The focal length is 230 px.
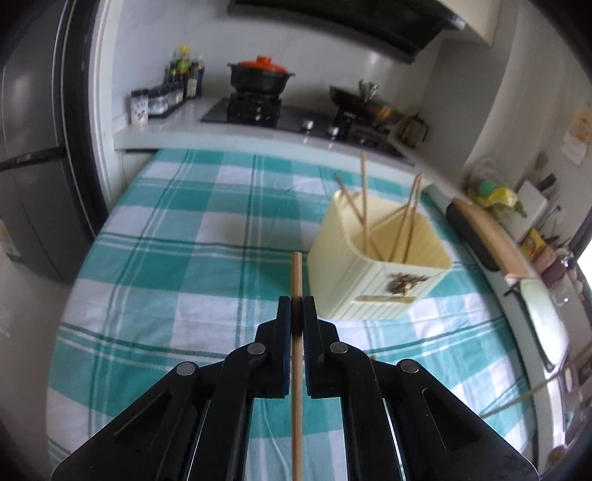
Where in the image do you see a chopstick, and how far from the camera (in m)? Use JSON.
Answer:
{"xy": [296, 388], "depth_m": 0.111}

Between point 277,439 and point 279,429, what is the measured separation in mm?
12

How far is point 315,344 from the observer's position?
0.270ft

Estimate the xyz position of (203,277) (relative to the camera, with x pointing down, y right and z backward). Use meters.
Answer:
(0.045, -0.124, -0.295)

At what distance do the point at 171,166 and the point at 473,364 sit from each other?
0.763 meters

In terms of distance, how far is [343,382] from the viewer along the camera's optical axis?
6.5cm

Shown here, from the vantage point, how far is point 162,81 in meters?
0.625

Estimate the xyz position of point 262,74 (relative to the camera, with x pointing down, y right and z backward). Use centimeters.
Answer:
(-55.5, -10.3, -58.9)

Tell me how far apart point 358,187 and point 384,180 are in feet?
0.475

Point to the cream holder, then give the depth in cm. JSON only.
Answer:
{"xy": [381, 273], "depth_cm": 22.5}

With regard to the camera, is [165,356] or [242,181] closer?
[165,356]

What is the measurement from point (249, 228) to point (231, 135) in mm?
299

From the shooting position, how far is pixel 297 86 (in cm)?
90.5

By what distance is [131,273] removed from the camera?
0.263m

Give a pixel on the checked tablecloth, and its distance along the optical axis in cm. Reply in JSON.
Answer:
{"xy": [178, 259], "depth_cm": 30.3}

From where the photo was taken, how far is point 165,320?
237mm

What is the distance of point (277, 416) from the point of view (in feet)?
0.636

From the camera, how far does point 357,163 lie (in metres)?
0.618

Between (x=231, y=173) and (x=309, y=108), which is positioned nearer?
(x=231, y=173)

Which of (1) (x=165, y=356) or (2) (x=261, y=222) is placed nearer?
(1) (x=165, y=356)
